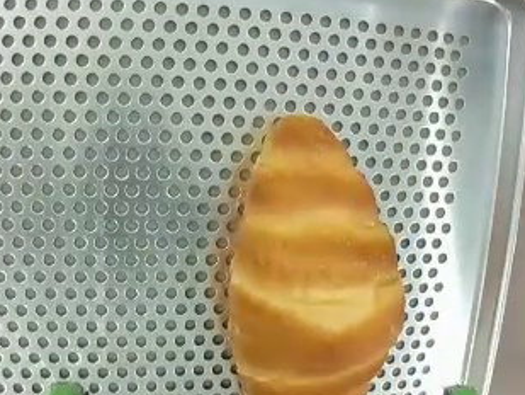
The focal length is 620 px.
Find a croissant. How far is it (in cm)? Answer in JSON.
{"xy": [313, 290], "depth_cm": 20.9}
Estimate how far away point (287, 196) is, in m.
0.213
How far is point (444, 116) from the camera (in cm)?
25.7
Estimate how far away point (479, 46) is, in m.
0.254
